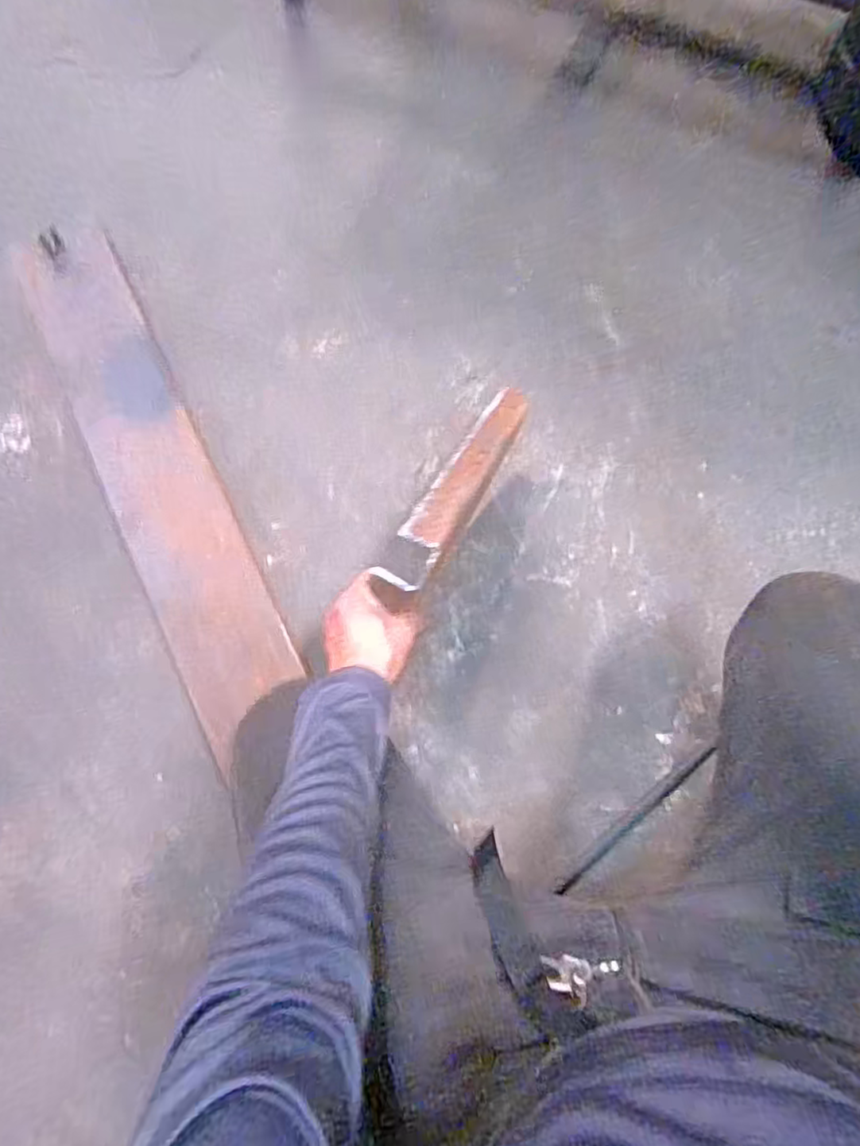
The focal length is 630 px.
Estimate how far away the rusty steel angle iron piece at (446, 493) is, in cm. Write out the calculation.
Edge pixels: (526, 403), (381, 603)
Physical size: about 25.5 cm
Apparent size = sqrt((526 - 381)^2 + (603 - 403)^2) = 247 px
Distance from the camera = focal length * physical size / apparent size = 630 * 25.5 / 247 = 65.0 cm
